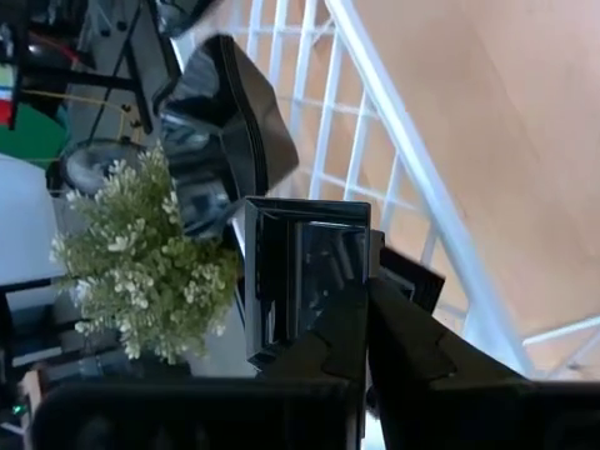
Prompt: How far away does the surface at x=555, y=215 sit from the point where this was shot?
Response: approx. 10.0 in

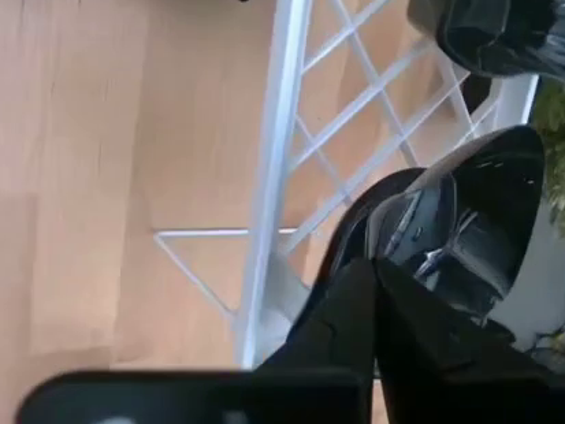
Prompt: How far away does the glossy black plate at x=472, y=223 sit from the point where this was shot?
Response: approx. 5.5 in

